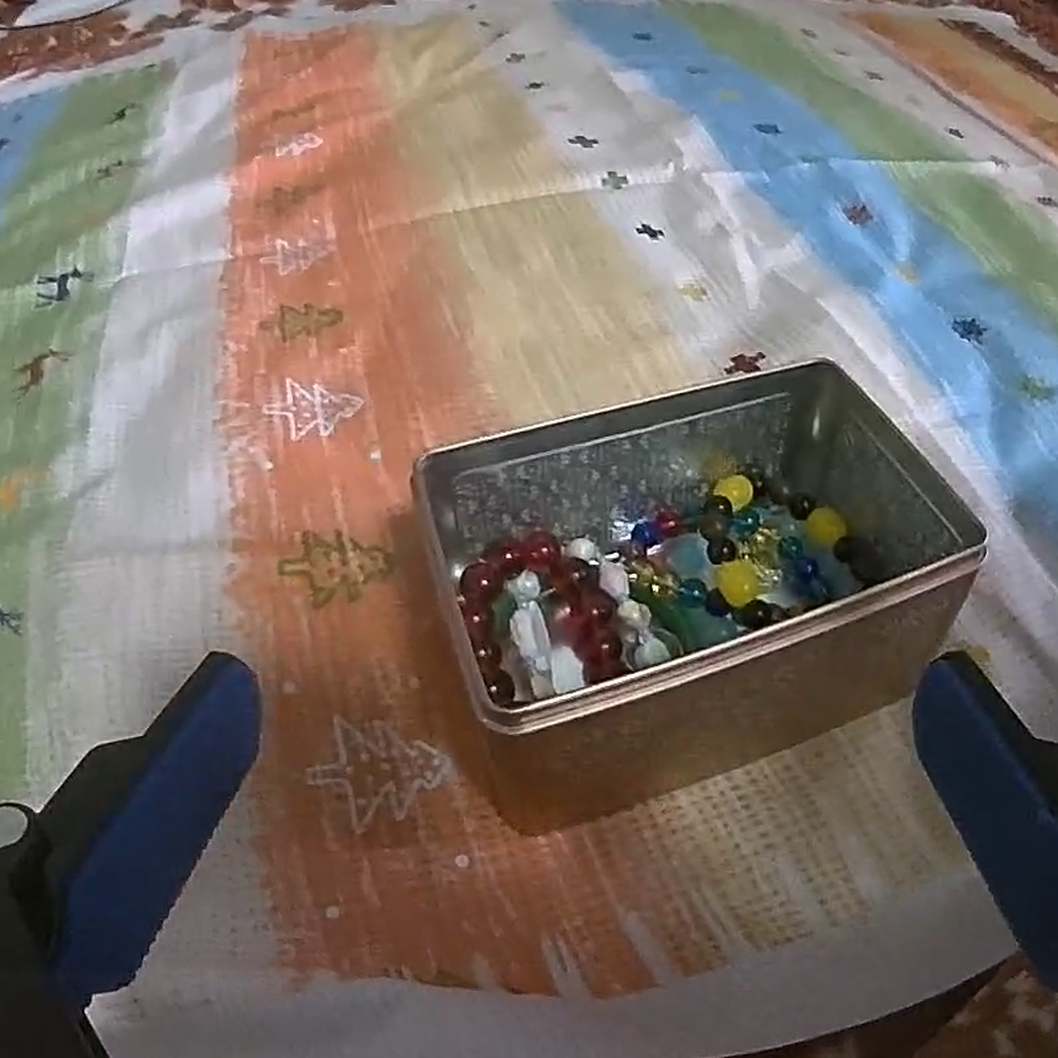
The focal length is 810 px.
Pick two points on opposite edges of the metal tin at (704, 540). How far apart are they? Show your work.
Real size ≈ 11.3 cm
Endpoints: (664, 395), (764, 757)
Apparent size = √((764 − 664)² + (757 − 395)²) = 376 px
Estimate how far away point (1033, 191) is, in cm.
53.5
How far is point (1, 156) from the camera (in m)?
0.518
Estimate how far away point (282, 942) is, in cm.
17.5
